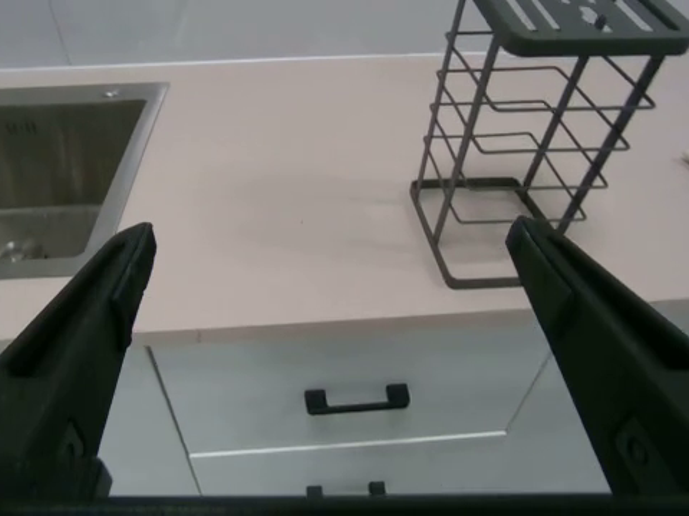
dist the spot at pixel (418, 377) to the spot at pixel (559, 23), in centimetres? 30.8
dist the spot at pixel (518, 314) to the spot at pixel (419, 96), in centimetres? 40.1
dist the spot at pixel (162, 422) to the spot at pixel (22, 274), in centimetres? 19.5
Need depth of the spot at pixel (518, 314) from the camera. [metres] 0.396
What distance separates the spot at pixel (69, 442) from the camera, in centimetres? 7.5
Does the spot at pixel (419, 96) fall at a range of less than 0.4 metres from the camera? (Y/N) N
